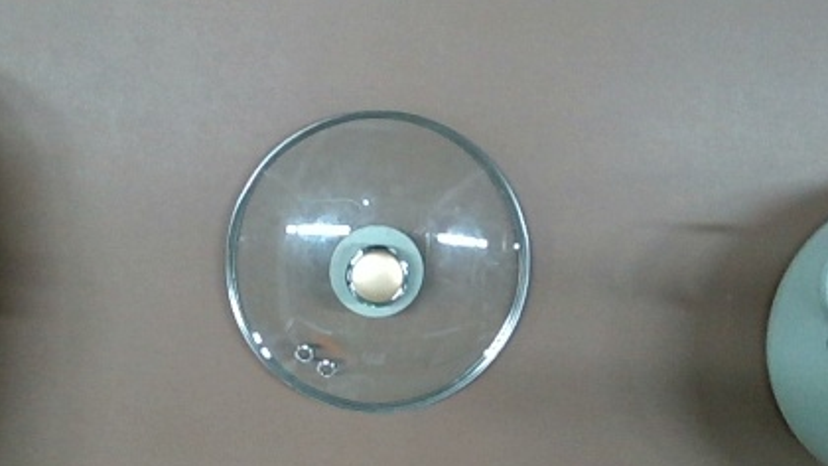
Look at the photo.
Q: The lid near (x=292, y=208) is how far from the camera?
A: 608 mm
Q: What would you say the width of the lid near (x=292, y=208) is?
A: 242 mm
